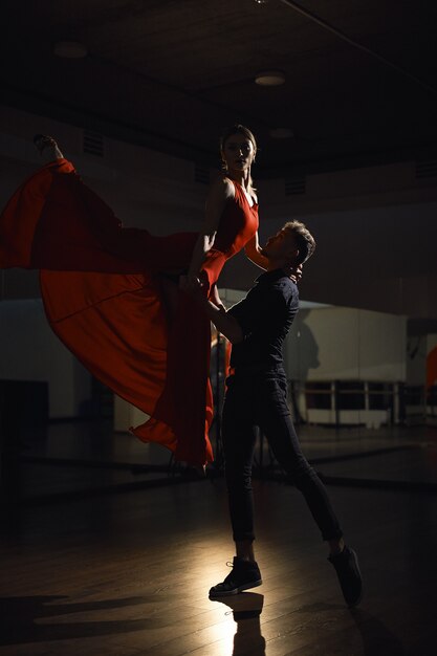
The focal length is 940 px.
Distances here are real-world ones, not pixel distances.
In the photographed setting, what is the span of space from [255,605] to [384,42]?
398cm

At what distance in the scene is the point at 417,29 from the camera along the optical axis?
5.92 metres

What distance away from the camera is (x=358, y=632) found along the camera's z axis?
327 cm

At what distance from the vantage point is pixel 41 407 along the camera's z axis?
8367 mm

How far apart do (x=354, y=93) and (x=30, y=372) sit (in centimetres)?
340

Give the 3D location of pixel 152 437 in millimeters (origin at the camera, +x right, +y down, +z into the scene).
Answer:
(-277, 459, 3949)

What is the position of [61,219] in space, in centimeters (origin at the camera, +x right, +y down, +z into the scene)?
(-68, -47, 407)

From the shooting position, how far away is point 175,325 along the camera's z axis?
12.9ft

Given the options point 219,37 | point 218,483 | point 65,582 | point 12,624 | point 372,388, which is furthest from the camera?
point 372,388

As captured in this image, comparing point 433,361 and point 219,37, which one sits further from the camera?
point 433,361

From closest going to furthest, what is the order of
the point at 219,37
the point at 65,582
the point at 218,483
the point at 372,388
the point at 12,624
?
the point at 12,624 < the point at 65,582 < the point at 219,37 < the point at 218,483 < the point at 372,388

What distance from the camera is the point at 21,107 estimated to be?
745cm

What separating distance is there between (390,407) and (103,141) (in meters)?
3.98

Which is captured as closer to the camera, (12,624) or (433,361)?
(12,624)

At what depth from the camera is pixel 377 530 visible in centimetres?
532

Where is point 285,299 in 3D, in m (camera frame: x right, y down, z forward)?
(0.26, -0.11, 3.68)

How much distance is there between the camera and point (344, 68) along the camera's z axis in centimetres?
663

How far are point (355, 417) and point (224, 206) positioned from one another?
5.91 meters

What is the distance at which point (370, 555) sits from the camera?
182 inches

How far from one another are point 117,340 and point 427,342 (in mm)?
6153

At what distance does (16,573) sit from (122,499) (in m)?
2.39

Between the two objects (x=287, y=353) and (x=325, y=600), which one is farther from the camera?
(x=287, y=353)

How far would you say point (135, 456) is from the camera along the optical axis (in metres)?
8.77
